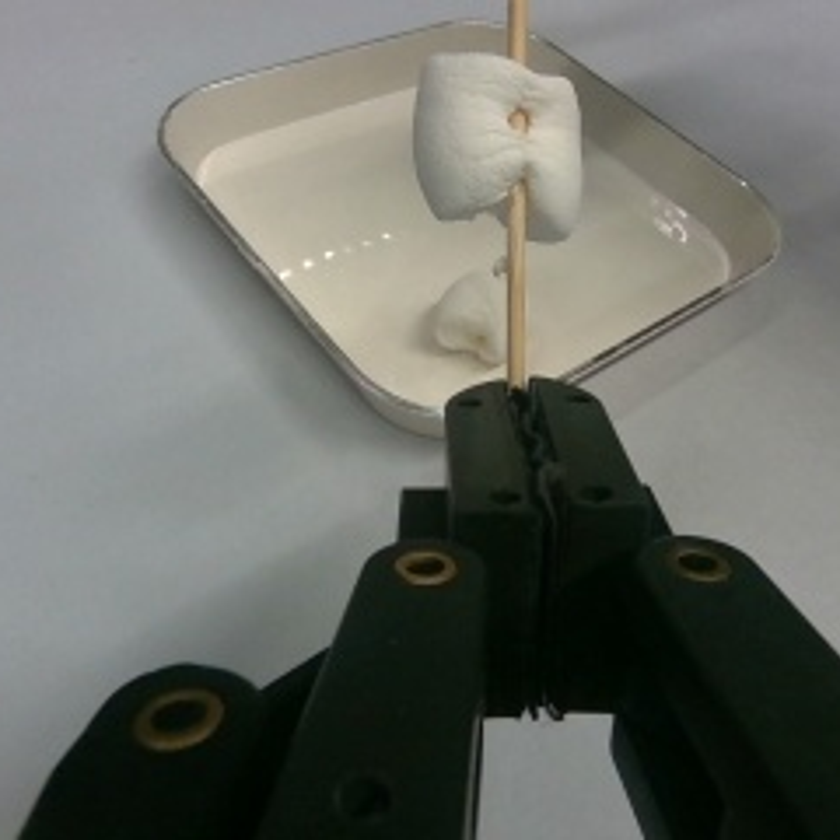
Operator: Between the tray at (x=288, y=141) and the image centre, which has the larger pixel x-coordinate, the centre or the object?
Robot: the centre
Operator: If the tray at (x=288, y=141) swapped spots with whatever lies at the centre of the frame, would the tray at (x=288, y=141) head right or left?
Robot: right
